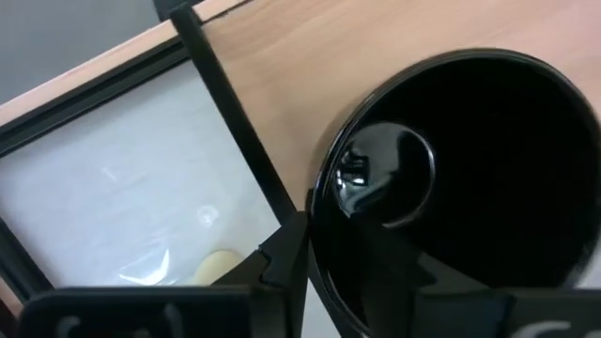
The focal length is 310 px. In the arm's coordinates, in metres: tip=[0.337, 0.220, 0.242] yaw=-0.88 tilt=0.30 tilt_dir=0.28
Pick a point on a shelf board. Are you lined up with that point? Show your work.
Shelf board: at (310, 76)
Where the gripper would land: (331, 224)
Error right in the picture ≈ 0.004 m
Error up in the picture ≈ 0.071 m
Picture right, in the arm's axes = (cos(yaw), sin(yaw)) = (cos(-0.88), sin(-0.88)) = (0.637, -0.771)
Picture up, in the arm's axes = (-sin(yaw), cos(yaw)) = (0.771, 0.637)
Move = error right * picture right + error up * picture up = 0.004 * (0.637, -0.771) + 0.071 * (0.771, 0.637) = (0.057, 0.042) m
Goal = tip + move = (0.337, 0.220) + (0.057, 0.042) = (0.394, 0.262) m
Length of the move = sqrt(0.057^2 + 0.042^2) = 0.071 m
Lined up (within 0.02 m)? 0.071 >= 0.02, so no
